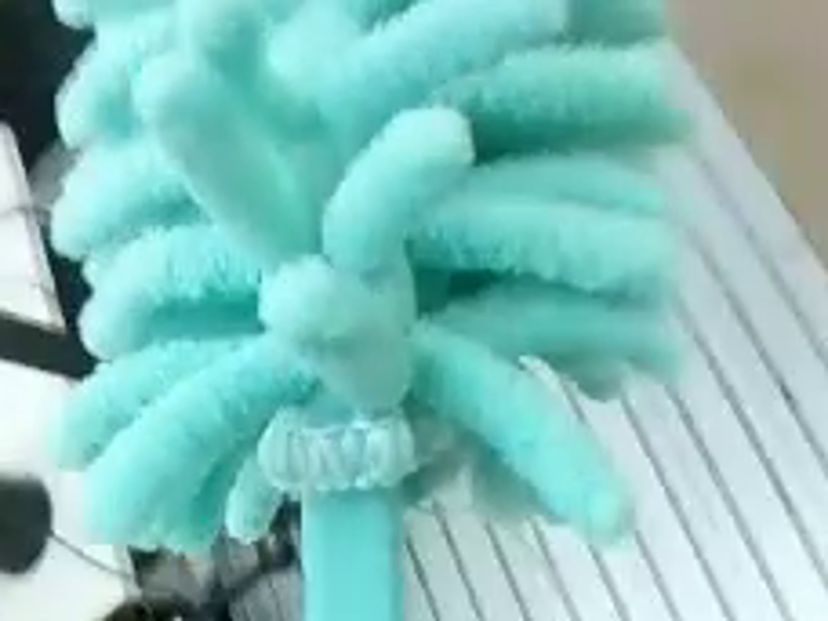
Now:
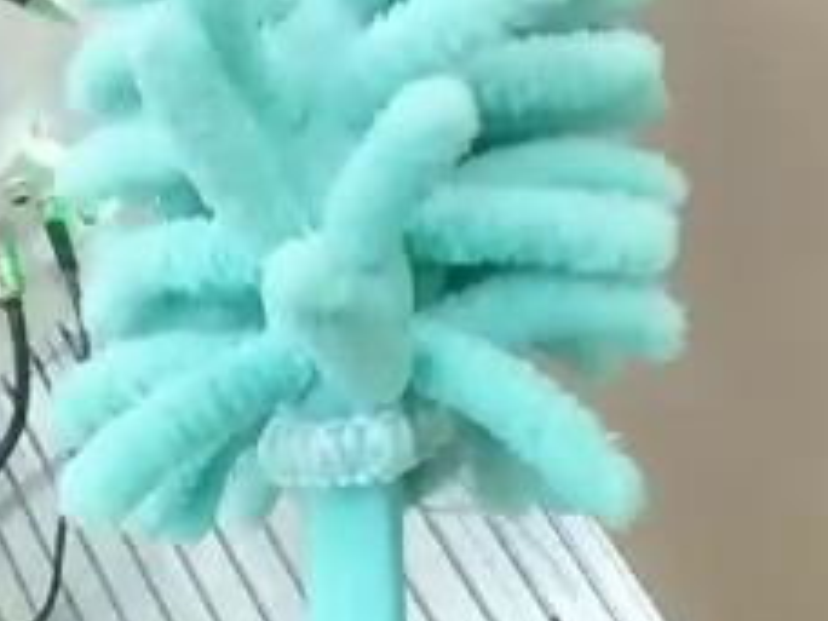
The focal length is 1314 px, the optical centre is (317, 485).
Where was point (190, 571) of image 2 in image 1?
hidden
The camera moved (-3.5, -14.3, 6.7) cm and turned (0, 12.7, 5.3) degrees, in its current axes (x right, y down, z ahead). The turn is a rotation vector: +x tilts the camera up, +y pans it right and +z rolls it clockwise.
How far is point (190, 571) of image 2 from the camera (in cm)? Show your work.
Match in image 1: hidden, so can't triangulate
Depth by eye ~ 79.9 cm
